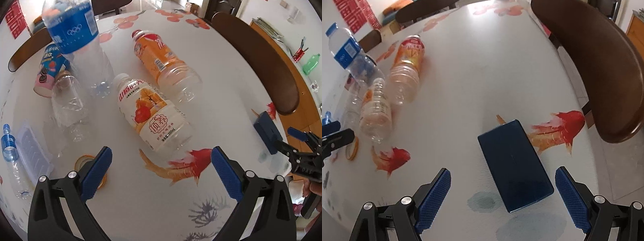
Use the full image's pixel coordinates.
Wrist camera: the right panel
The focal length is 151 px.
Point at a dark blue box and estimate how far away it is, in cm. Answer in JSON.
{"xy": [516, 164], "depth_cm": 15.2}
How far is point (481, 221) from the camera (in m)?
0.145
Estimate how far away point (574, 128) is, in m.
0.178
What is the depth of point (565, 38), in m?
0.256
